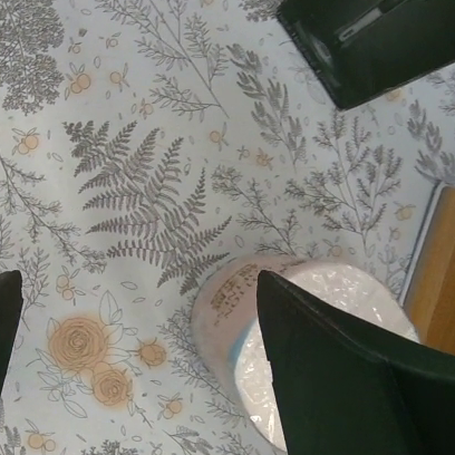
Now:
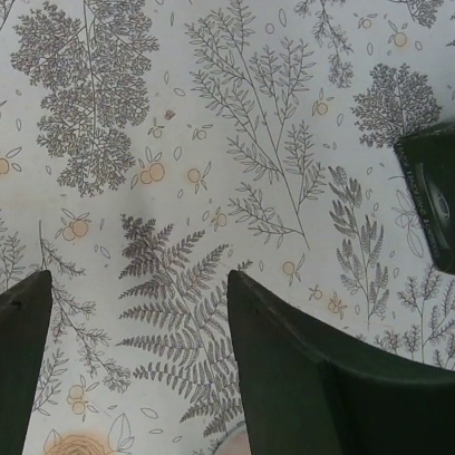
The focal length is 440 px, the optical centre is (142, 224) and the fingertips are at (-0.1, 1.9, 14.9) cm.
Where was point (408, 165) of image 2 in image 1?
[290, 27]
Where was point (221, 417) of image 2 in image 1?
[191, 275]
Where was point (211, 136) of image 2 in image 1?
[121, 42]
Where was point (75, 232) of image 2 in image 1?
[28, 146]
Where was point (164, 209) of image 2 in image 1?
[98, 110]
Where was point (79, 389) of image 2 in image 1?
[64, 278]
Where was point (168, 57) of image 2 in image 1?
out of view
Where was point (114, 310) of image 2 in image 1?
[77, 204]
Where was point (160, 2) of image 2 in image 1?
out of view
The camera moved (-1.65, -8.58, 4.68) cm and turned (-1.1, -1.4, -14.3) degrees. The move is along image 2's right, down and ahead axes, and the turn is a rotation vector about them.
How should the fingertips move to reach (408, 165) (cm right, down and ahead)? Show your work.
Match in image 1: (290, 27)
Lens distortion: small
Corrected for the turn = (290, 27) rotated by (1.1, 1.4, 14.3) degrees = (349, 60)
Shift in y = 60 - 165 = -105 px
Pixels from centre = 60 - 224 = -164 px
Depth = (focal length * move down - pixels from centre * move ahead) / shift = (440 * (-8.58) - (-164) * 4.68) / (-105) = (-3775.2 - (-767.52)) / (-105) = -3007.68 / (-105) = 28.6 cm
Right of the camera: about 17.5 cm
Down from the camera: about -3.9 cm
Offset = (right, down, depth) - fingertips = (17.5, -3.9, 28.6) - (-0.1, 1.9, 14.9) = (17.6, -5.8, 13.7) cm
Between the fingers? no
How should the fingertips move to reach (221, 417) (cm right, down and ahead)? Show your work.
Match in image 1: (191, 275)
Lens distortion: small
Corrected for the turn = (191, 275) rotated by (1.1, 1.4, 14.3) degrees = (189, 279)
Shift in y = 279 - 417 = -138 px
Pixels from centre = 279 - 224 = 55 px
Depth = (focal length * move down - pixels from centre * move ahead) / shift = (440 * (-8.58) - 55 * 4.68) / (-138) = (-3775.2 - 257.4) / (-138) = -4032.6 / (-138) = 29.2 cm
Right of the camera: about 5.3 cm
Down from the camera: about 13.0 cm
Offset = (right, down, depth) - fingertips = (5.3, 13.0, 29.2) - (-0.1, 1.9, 14.9) = (5.4, 11.1, 14.3) cm
Between the fingers? no
